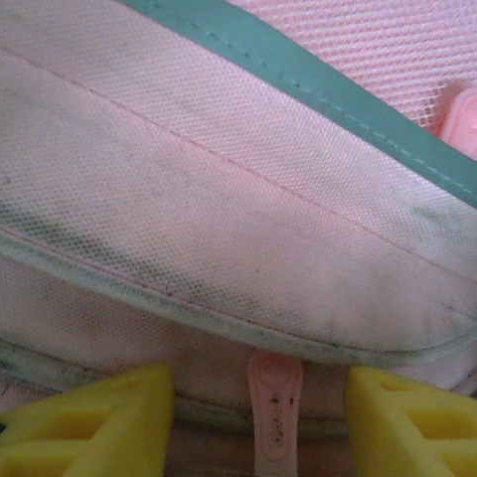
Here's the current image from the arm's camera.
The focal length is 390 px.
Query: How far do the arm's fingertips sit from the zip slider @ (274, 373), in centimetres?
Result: My estimate: 0.6 centimetres.
